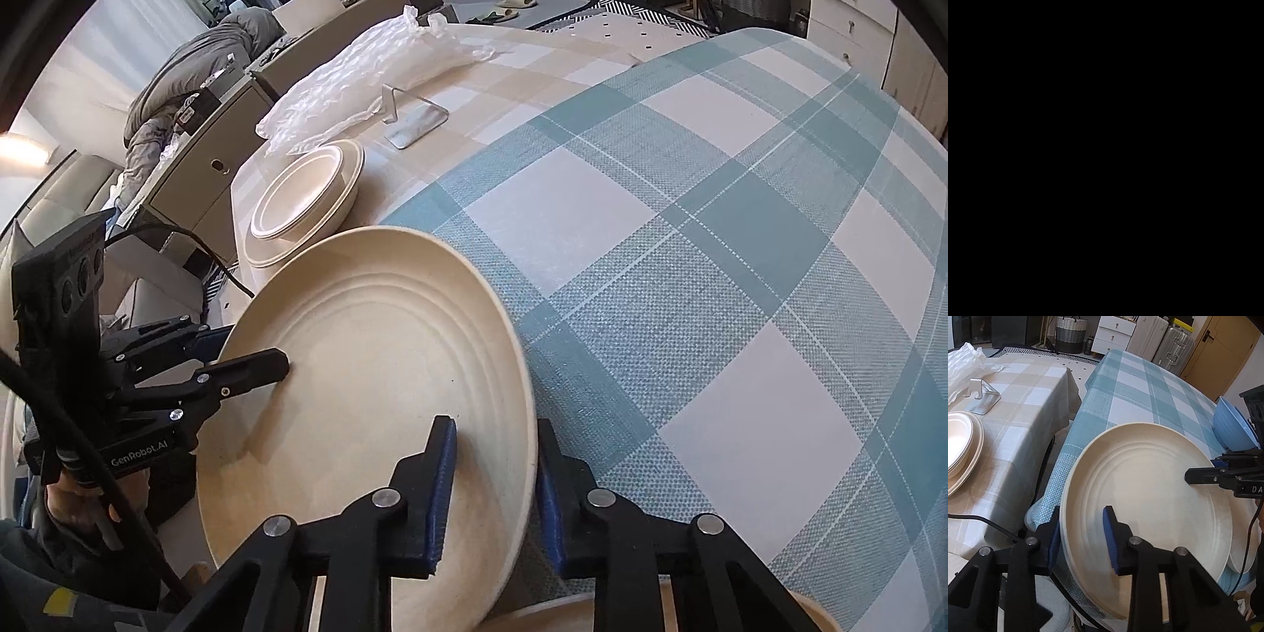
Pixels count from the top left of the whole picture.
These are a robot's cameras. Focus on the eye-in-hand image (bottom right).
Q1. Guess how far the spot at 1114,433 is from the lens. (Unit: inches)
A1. 6.4 inches

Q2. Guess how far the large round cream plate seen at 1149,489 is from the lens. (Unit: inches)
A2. 6.8 inches

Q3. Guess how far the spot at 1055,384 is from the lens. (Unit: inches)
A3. 17.0 inches

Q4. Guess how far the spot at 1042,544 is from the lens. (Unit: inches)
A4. 2.8 inches

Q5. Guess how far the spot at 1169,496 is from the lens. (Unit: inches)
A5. 7.1 inches

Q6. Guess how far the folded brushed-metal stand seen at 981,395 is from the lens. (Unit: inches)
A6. 10.3 inches

